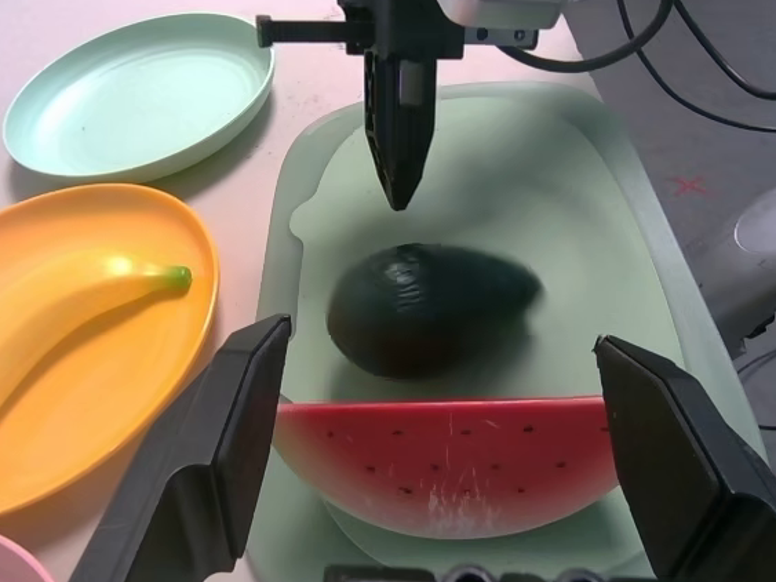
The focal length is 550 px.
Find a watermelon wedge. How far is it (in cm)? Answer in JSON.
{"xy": [459, 458], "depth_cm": 15.1}
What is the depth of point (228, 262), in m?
0.310
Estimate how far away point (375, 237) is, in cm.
30.5
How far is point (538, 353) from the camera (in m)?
0.249
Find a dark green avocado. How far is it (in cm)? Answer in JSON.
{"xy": [425, 305], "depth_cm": 22.8}
